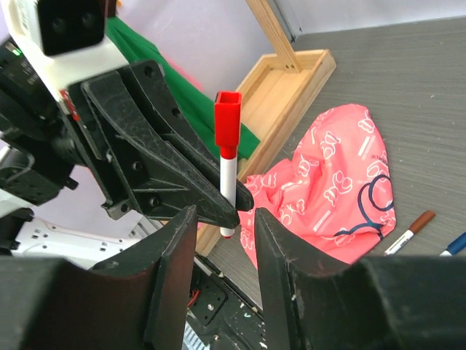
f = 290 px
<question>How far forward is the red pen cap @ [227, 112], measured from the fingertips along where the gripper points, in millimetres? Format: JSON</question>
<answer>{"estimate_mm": 23}</answer>
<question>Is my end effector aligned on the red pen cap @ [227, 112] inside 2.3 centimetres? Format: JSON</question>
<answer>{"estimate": false}</answer>
